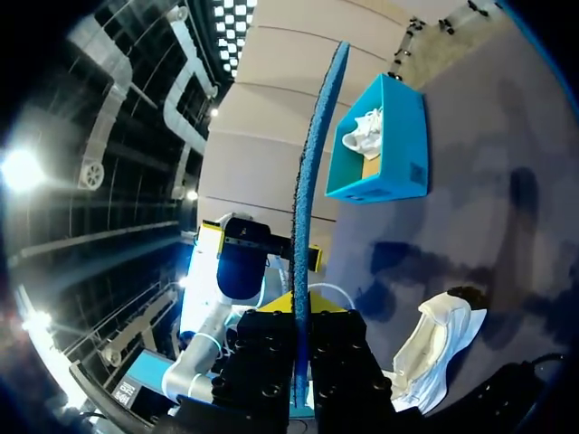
camera to the spot at x=273, y=351 longer than camera to the spot at x=316, y=213?
Nope.
Estimate how far from the lens the spot at x=261, y=358 is. I need it in m.
0.060m.
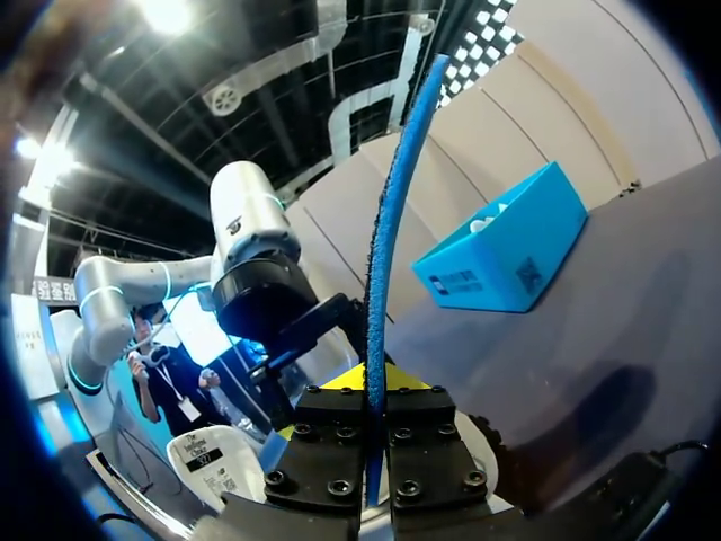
camera to the spot at x=358, y=92 longer than camera to the spot at x=317, y=193?
Yep.
Estimate how far from the lens the spot at x=287, y=87 is. I need it in m.
3.066m.
